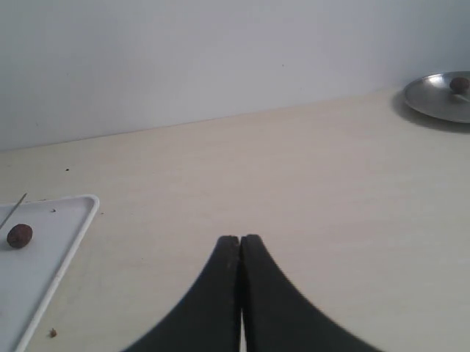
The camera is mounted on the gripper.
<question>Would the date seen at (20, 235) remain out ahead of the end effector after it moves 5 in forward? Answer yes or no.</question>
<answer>yes</answer>
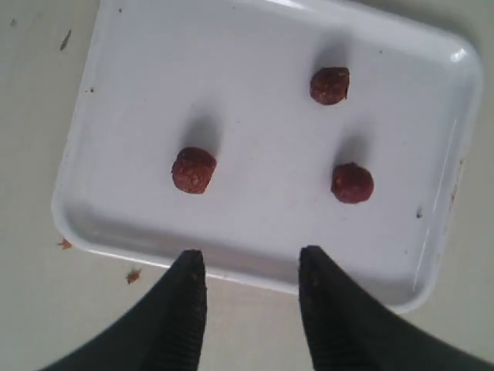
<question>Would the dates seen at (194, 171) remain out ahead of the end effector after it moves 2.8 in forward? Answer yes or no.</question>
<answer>yes</answer>
